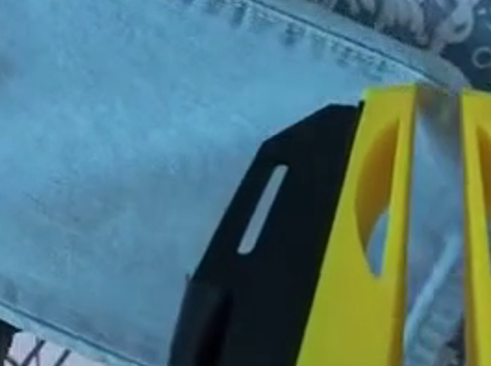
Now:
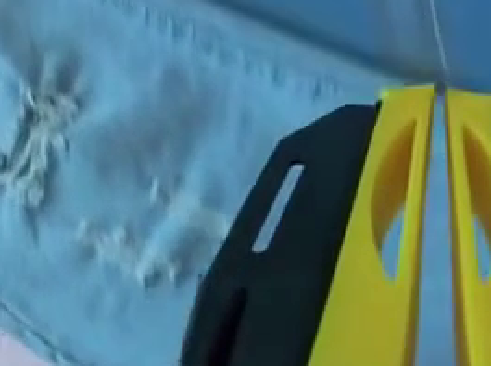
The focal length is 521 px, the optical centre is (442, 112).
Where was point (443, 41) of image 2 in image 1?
out of view
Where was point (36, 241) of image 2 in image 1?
out of view
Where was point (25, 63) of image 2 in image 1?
out of view
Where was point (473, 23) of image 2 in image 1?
out of view
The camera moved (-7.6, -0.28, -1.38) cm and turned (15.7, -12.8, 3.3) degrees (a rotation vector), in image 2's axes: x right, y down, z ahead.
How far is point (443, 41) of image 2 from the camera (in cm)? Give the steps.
Match in image 1: out of view, so can't triangulate
Depth by eye ≈ 24.5 cm
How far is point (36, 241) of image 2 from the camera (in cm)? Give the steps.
Match in image 1: out of view, so can't triangulate
Depth by eye ≈ 25.3 cm
